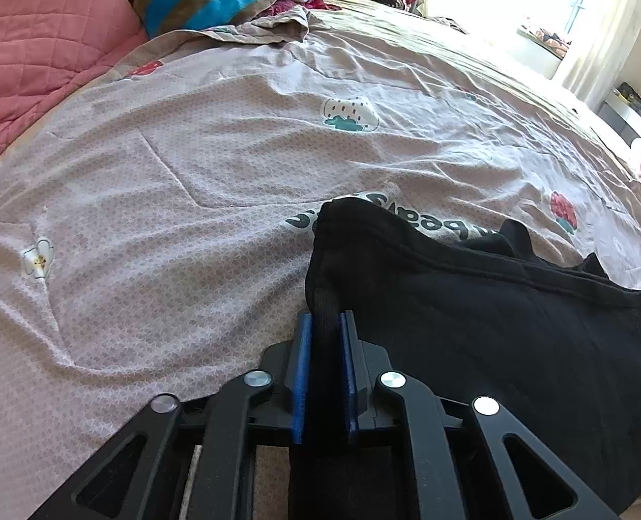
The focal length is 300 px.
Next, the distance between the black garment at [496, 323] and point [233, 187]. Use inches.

7.5 inches

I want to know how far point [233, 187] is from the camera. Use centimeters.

20.3 centimeters

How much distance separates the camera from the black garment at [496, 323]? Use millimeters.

145 millimeters

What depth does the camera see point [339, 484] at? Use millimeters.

86 millimeters

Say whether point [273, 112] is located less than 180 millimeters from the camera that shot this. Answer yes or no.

No

